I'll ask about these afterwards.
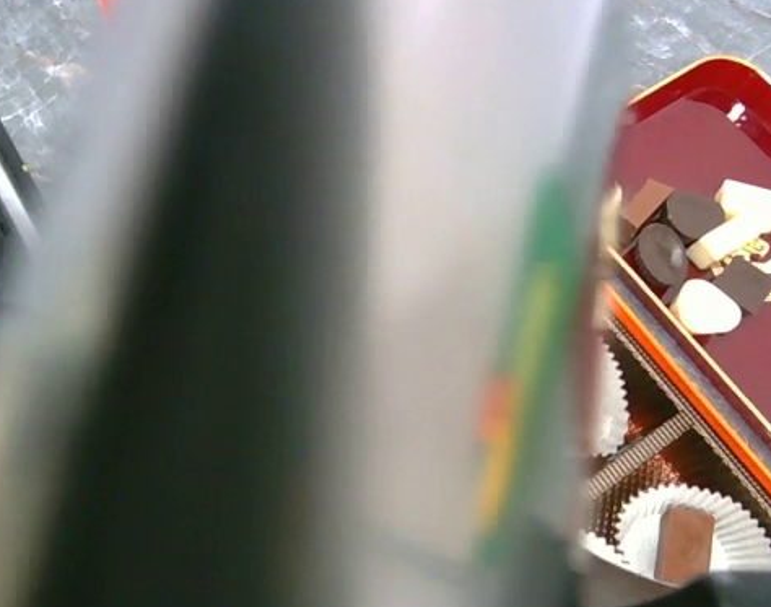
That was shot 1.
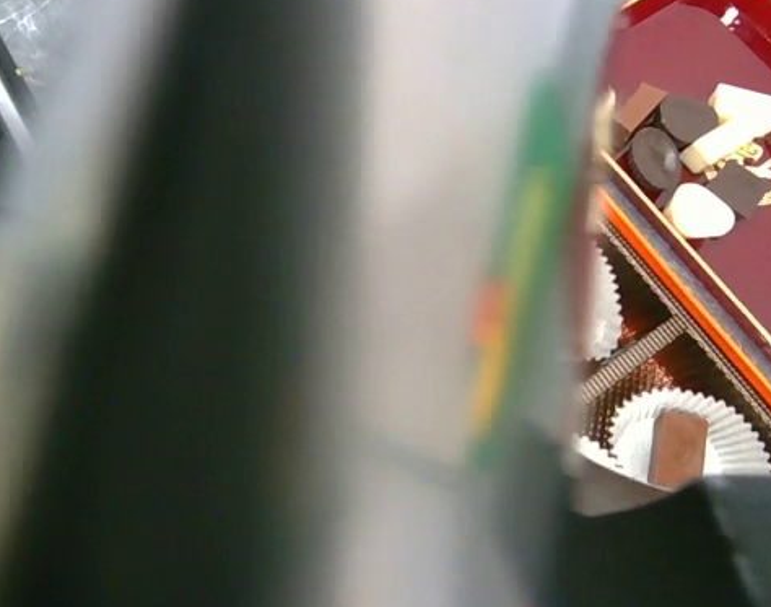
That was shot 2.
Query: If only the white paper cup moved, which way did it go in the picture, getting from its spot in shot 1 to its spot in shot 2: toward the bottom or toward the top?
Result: Toward the top
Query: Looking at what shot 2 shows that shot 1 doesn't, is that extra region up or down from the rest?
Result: Down
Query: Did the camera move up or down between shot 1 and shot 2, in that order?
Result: Down
